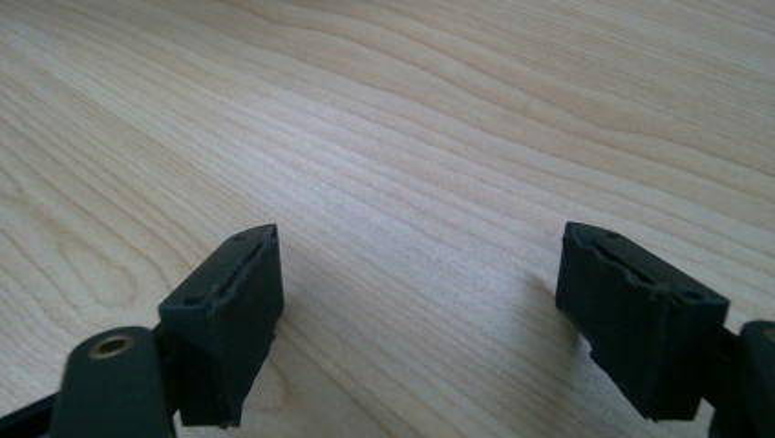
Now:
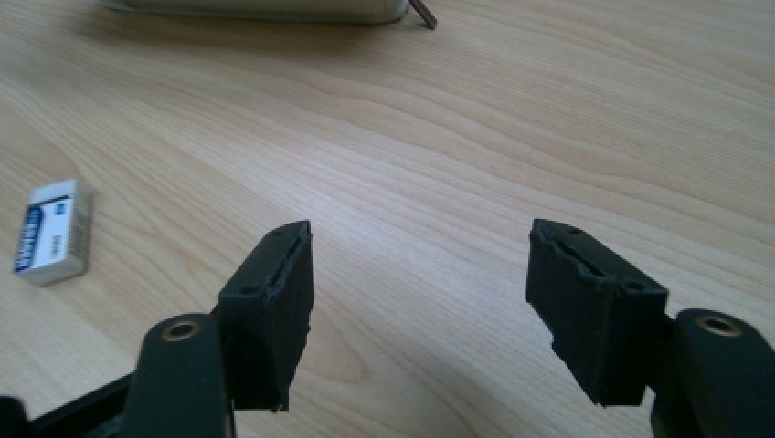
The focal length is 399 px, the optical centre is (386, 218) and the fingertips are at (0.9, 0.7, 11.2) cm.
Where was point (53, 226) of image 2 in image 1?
out of view
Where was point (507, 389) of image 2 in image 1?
[483, 422]
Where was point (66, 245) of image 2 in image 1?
out of view
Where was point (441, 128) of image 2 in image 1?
[414, 69]
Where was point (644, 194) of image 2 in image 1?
[672, 158]
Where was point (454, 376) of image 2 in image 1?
[411, 404]
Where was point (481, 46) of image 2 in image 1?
out of view
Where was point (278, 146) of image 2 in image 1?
[202, 87]
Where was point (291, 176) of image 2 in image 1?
[214, 125]
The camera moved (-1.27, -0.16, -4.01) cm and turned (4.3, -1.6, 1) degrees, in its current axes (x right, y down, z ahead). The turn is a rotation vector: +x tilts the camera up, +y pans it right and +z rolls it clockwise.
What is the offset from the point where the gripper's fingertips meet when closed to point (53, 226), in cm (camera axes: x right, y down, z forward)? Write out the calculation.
Match in image 1: out of view, so can't triangulate
Estimated depth ≈ 15.2 cm
Right of the camera ≈ -12.9 cm
Down from the camera ≈ 0.3 cm
Offset = (right, down, depth) - fingertips = (-12.9, 0.3, 15.2) - (0.9, 0.7, 11.2) = (-13.8, -0.4, 4.0) cm
Would the fingertips close on that exact spot? no
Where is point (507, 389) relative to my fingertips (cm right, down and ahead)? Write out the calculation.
Match in image 1: (483, 422)
Lens distortion: small
With the camera's turn undone = (483, 422) rotated by (-4.3, 1.6, -1) degrees = (503, 461)
Disparity in y = 461 - 389 = 72 px
Pixels from centre = 461 - 218 = 243 px
Depth = (focal length * move down - pixels from centre * move ahead) / disparity = (399 * (-0.16) - 243 * (-4.01)) / 72 = (-63.84 - (-974.43)) / 72 = 910.59 / 72 = 12.6 cm
Right of the camera = (x - centre x) * depth / focal length = (507 - 386) * 12.6 / 399 = 3.8 cm
Down from the camera = (y - centre y) * depth / focal length = (389 - 218) * 12.6 / 399 = 5.4 cm
Offset = (right, down, depth) - fingertips = (3.8, 5.4, 12.6) - (0.9, 0.7, 11.2) = (2.9, 4.7, 1.4) cm
Would the fingertips close on that exact spot? no
